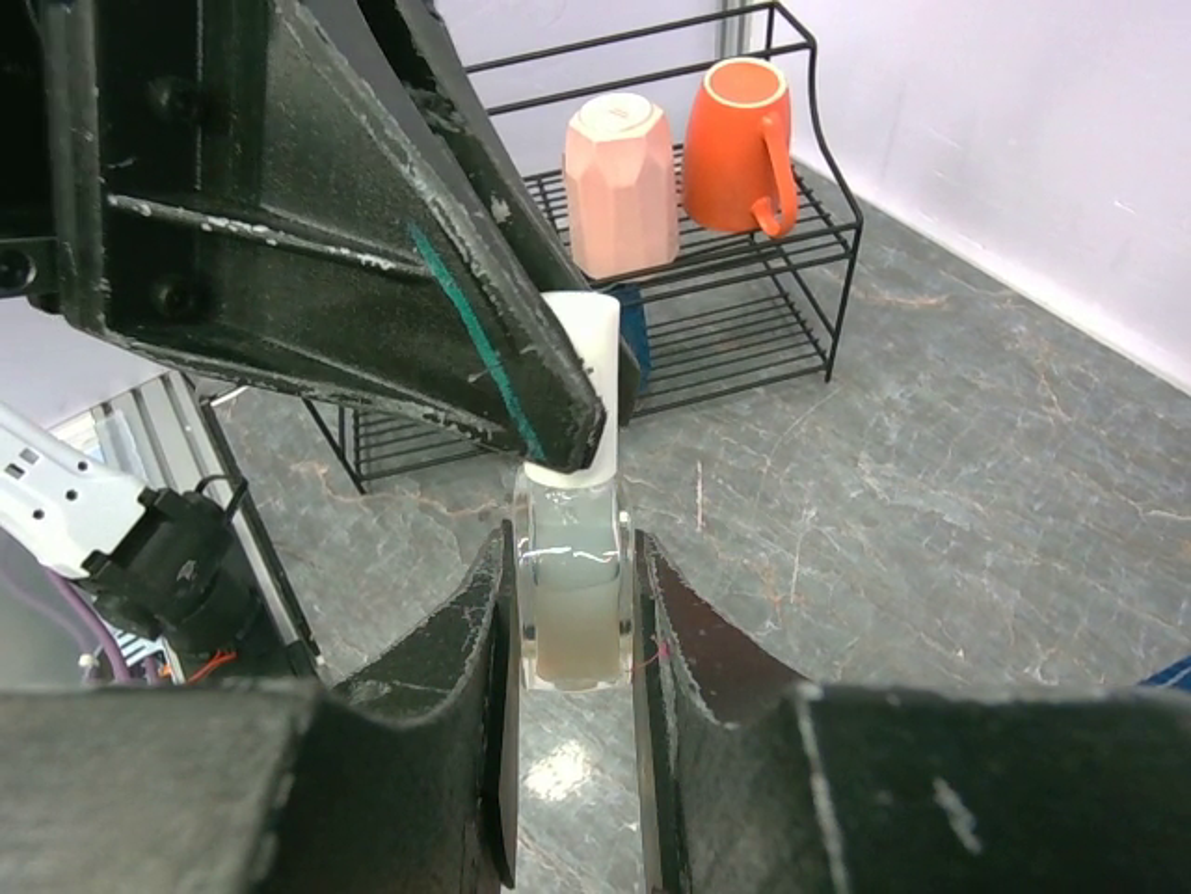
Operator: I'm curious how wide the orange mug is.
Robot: 7.7 centimetres
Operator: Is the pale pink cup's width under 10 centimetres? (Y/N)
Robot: Y
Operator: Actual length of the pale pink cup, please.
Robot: 11.9 centimetres
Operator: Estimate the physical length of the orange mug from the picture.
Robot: 12.1 centimetres
